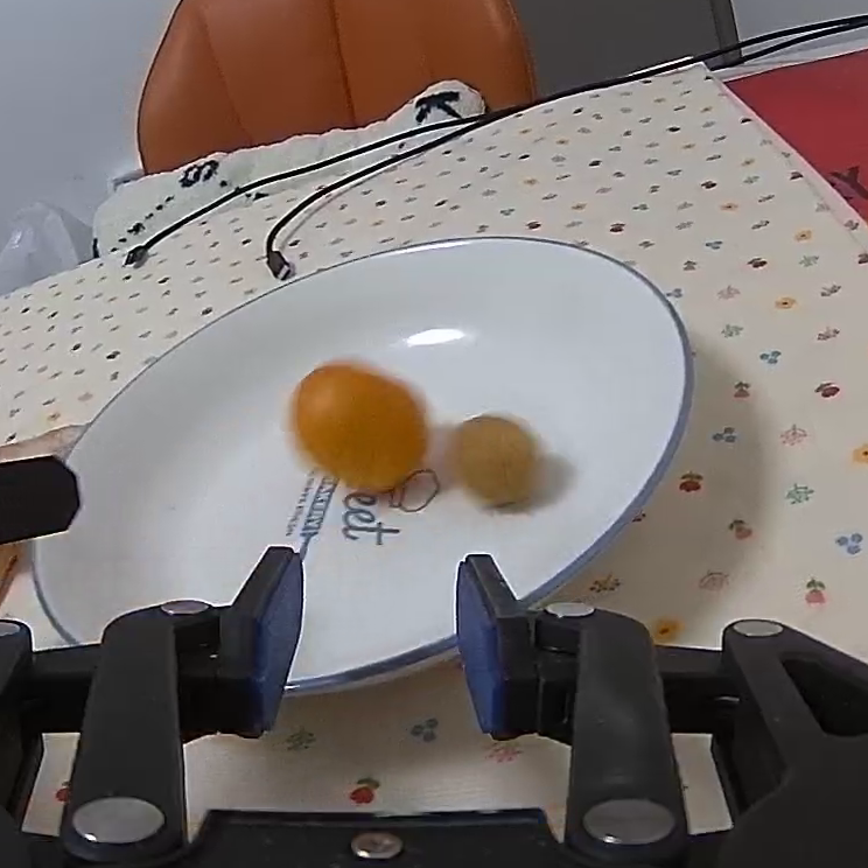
Q1. Which is the smaller object in reality, the small orange near (361, 426) or the small brown longan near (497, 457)?
A1. The small brown longan.

Q2. how far and which way, in camera directions (left/right, up/down, forward/back), is the white plate near (555, 336) from the small brown longan near (497, 457)?
A2. Right 0.027 m, up 0.035 m, forward 0.051 m.

Q3. Would a person carrying the white plate near (555, 336) over to the small orange near (361, 426) have to move it toward the right or the left side of the photo?
A3. Left.

